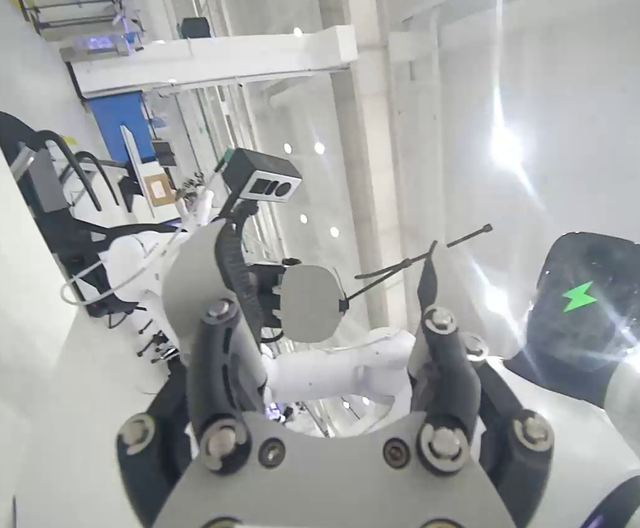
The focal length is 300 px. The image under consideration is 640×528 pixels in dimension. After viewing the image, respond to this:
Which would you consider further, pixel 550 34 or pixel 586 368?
pixel 550 34

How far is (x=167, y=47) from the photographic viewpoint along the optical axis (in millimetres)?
3655

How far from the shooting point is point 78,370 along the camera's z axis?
1.877m

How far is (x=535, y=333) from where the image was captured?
17.59 inches

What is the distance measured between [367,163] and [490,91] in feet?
5.797

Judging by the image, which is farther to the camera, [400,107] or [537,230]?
[400,107]

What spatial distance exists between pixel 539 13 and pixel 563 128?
1158 mm

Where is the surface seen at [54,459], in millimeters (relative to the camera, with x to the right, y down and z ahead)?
(-1189, 875, 1329)

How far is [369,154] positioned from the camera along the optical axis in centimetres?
423.6

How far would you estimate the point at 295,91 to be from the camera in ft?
16.450

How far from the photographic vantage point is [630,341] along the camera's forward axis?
1.254 ft

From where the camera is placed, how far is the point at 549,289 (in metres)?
0.444

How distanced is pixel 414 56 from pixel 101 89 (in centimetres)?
417.3

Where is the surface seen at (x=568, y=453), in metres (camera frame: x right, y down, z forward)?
(0.254, 0.196, 0.286)

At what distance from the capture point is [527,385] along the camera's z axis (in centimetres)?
36.6

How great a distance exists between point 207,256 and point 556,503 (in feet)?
1.259

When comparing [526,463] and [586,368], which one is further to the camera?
[586,368]

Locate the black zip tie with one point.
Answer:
[398,267]
